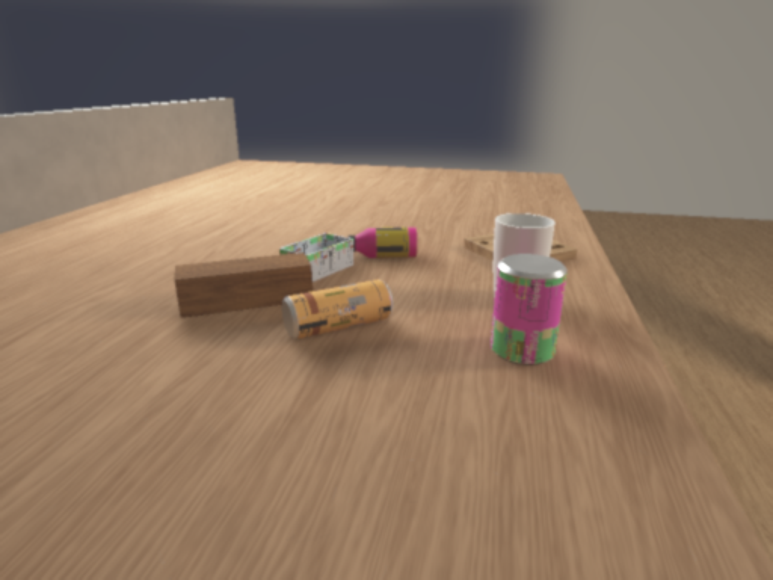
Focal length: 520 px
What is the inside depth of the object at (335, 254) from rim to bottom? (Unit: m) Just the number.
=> 0.043
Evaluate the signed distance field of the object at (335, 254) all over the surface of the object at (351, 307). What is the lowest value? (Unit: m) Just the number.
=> 0.135
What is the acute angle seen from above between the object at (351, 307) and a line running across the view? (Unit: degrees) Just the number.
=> 28
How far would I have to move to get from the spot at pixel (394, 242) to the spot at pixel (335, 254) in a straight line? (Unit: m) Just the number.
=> 0.110
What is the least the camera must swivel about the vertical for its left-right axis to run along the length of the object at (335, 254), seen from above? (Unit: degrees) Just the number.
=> 54
